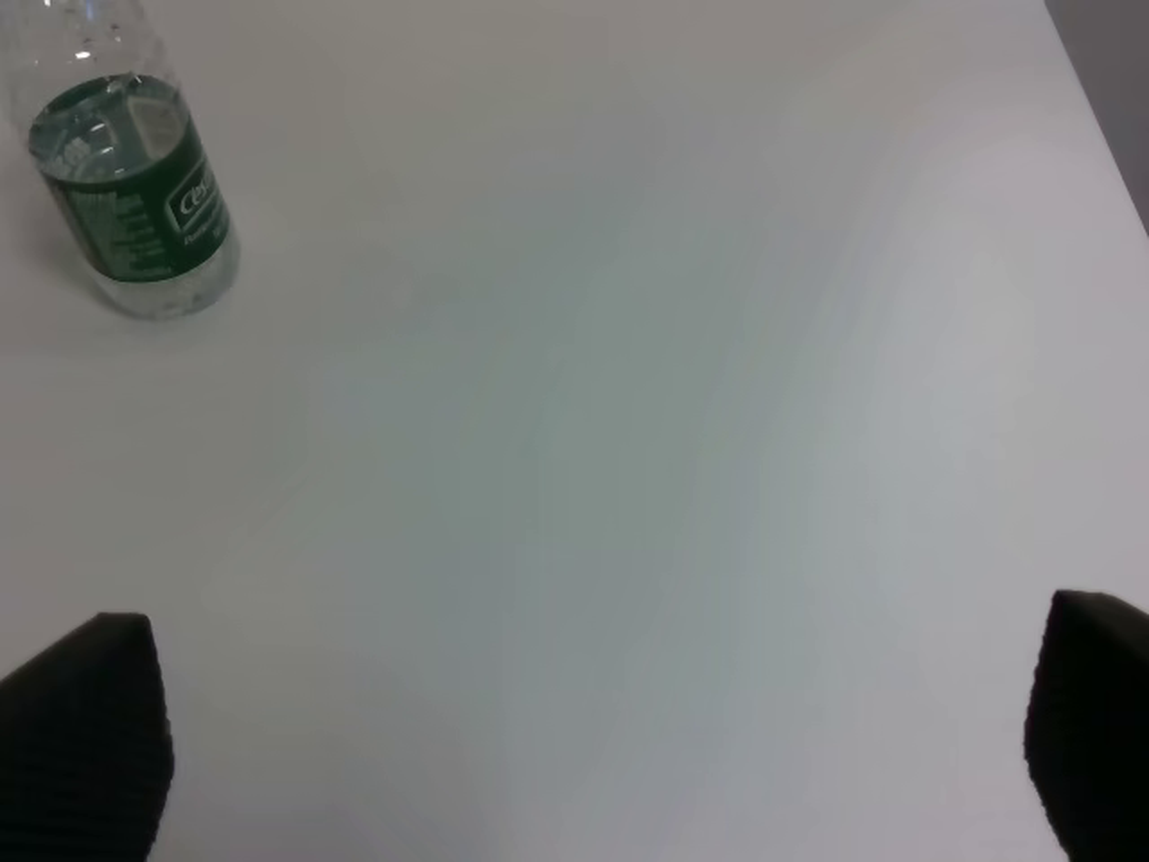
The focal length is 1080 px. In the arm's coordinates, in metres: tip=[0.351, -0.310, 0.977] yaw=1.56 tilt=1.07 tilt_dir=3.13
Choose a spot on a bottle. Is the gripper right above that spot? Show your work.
Bottle: at (97, 108)
Where the gripper would land: below the picture
Error right in the picture ≈ -0.164 m
Error up in the picture ≈ 0.272 m
Picture right, in the arm's axes = (cos(yaw), sin(yaw)) = (cos(1.56), sin(1.56)) = (0.011, 1.000)
Picture up, in the arm's axes = (-sin(yaw), cos(yaw)) = (-1.000, 0.011)
Move = error right · picture right + error up · picture up = -0.164 · (0.011, 1.000) + 0.272 · (-1.000, 0.011) = (-0.274, -0.161) m
Goal = tip + move = (0.351, -0.310) + (-0.274, -0.161) = (0.077, -0.471) m
Distance to move = √((-0.274)² + (-0.161)²) = 0.318 m
Lined up (within 0.02 m)? 0.318 ≥ 0.02, so no
